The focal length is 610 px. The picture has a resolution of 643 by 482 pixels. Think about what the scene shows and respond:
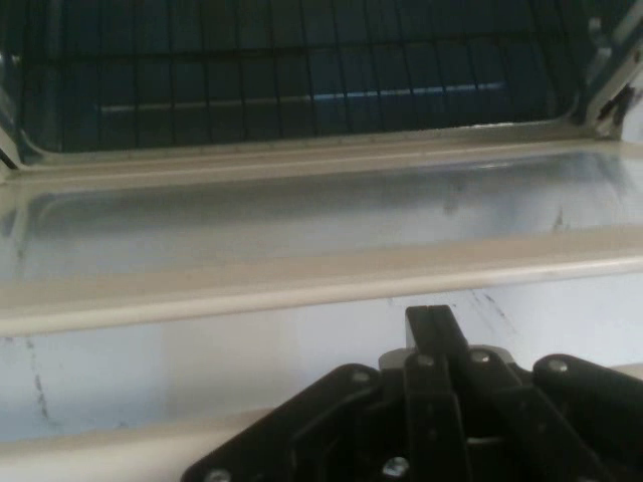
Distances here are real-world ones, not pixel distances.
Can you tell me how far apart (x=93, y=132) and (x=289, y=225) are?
148mm

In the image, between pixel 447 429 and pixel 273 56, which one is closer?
pixel 447 429

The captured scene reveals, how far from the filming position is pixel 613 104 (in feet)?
1.286

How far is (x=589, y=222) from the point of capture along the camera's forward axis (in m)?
0.434

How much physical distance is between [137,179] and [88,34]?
122 mm

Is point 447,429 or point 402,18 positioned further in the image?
point 402,18

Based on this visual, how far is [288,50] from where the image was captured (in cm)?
45.0

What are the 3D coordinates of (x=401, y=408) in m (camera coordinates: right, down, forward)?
(0.017, 0.036, 0.129)

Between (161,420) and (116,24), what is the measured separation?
28.1cm

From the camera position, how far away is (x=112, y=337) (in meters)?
0.383

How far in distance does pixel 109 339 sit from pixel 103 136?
140mm

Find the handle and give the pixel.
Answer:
(91, 448)

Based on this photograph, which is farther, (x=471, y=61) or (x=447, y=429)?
(x=471, y=61)

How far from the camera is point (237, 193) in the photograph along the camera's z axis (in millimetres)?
423

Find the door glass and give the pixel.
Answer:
(301,220)

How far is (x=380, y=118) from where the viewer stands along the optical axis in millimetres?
440

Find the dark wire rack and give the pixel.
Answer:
(301, 70)

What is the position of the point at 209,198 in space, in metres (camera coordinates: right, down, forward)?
(-0.078, -0.029, 0.419)

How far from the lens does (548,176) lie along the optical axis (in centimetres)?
44.7

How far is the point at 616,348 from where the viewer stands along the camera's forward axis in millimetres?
397
